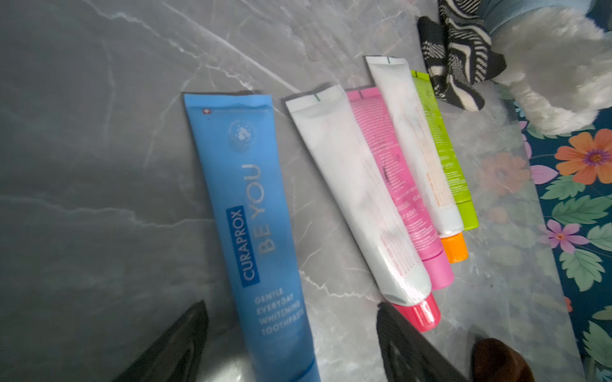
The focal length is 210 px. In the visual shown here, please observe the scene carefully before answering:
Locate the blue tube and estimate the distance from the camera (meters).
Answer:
(251, 211), 0.099 meters

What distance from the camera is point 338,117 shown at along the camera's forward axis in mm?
140

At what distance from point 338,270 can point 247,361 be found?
0.223 feet

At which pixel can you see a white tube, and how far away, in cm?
(358, 205), 13.2 cm

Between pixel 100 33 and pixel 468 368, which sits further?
pixel 468 368

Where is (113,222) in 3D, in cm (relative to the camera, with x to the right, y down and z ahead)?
(-7.4, 1.2, 8.6)

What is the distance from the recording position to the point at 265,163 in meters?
0.106

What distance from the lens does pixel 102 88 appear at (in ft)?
0.294

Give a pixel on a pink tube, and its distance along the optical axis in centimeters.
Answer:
[397,185], 15.3 centimeters

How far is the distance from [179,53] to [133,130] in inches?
1.74

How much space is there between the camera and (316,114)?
13.5cm

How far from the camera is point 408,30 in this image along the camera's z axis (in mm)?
228

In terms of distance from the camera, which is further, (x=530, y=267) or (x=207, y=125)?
(x=530, y=267)

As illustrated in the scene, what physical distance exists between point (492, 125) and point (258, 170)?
394 mm

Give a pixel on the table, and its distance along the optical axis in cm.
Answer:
[98, 165], 8.6 cm

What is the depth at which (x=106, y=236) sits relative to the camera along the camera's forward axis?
0.084 m

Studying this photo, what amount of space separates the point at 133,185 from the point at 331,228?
4.24 inches

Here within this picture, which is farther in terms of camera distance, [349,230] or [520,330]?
[520,330]

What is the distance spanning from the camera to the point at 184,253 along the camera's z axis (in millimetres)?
97

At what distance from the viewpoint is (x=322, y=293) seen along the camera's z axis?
13.0 centimetres

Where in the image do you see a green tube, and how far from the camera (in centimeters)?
[443,145], 19.0 centimeters

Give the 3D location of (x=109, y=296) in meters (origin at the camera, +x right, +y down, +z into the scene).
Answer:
(-0.073, 0.038, 0.082)

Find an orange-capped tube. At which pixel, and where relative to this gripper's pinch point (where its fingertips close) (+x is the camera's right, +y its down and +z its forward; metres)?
(417, 142), offset (0.095, -0.087, 0.074)
